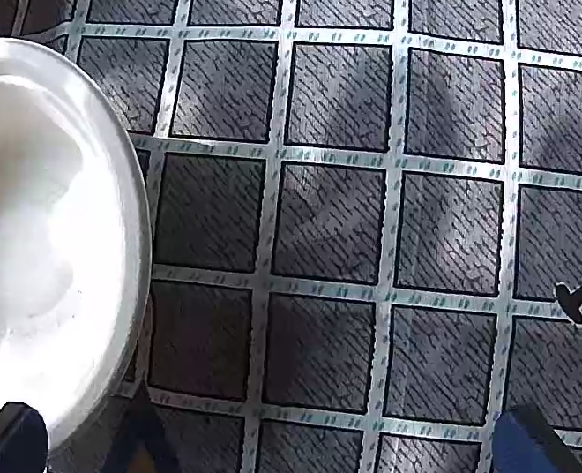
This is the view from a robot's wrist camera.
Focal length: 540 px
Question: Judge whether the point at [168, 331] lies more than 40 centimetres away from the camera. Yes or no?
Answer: No

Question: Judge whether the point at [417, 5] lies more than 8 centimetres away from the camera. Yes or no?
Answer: Yes

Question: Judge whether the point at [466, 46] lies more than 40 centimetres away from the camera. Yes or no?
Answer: No

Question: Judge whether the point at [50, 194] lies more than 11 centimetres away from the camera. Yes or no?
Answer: Yes

